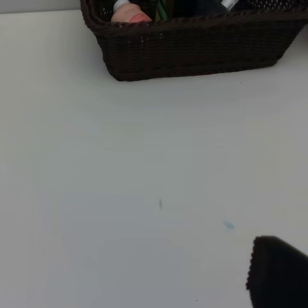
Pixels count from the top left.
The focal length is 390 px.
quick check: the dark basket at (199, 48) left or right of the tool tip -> Right.
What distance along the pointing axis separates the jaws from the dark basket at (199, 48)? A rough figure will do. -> 15 in.
